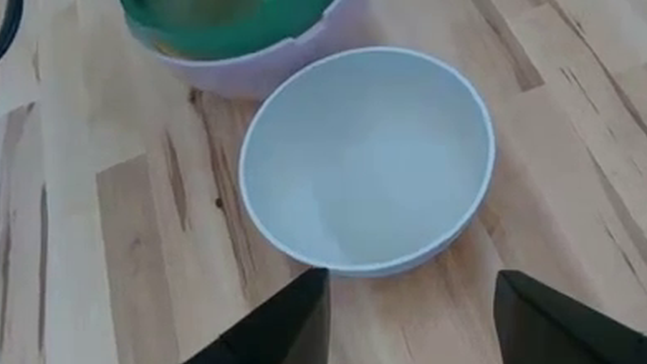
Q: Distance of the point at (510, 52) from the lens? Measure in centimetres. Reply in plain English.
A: It's 40 cm away.
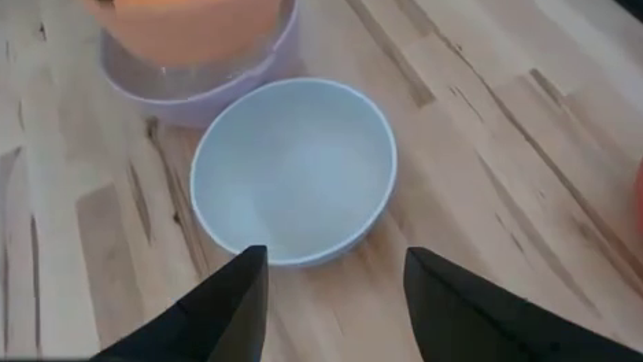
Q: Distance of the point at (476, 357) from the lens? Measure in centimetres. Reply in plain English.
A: It's 7 cm away.
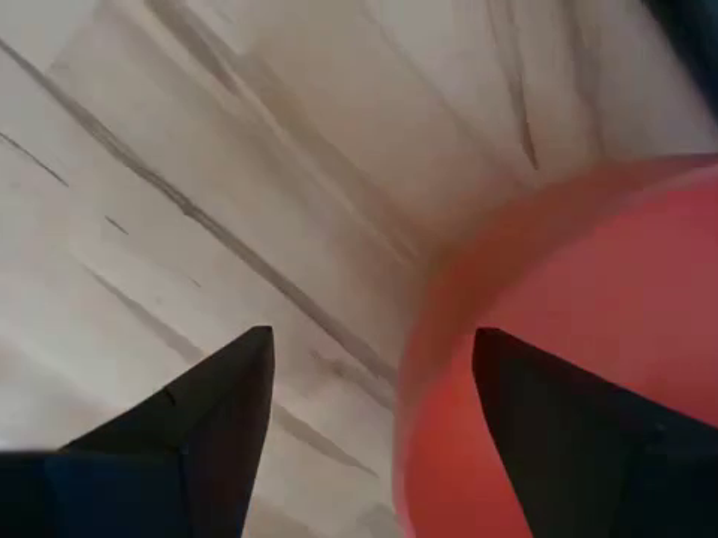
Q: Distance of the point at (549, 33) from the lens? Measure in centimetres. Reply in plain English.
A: It's 15 cm away.
